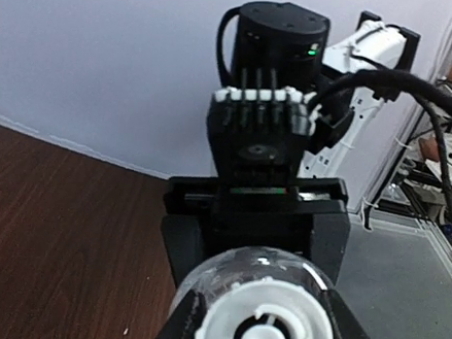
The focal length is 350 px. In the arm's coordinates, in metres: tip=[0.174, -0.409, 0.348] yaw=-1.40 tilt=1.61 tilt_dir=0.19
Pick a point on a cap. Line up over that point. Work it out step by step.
Cap: pixel (266, 323)
Where the gripper would land: below the image
Gap right in the image ~ -0.005 m
Gap up in the image ~ -0.019 m (measured parallel to the ground, though from here the point appears above the landing spot)
Image right, in the arm's axes = (cos(yaw), sin(yaw)) = (cos(-1.40), sin(-1.40)) = (0.170, -0.985)
Image up, in the arm's axes = (-sin(yaw), cos(yaw)) = (0.985, 0.170)
Move = gap right * image right + gap up * image up = -0.005 * (0.170, -0.985) + (-0.019) * (0.985, 0.170) = (-0.020, 0.002) m
Target = tip + move = (0.174, -0.409) + (-0.020, 0.002) = (0.154, -0.407) m
Length of the move = sqrt((-0.020)**2 + 0.002**2) = 0.02010 m
Lined up to begin with (within 0.02 m)? 0.02010 >= 0.02, so no
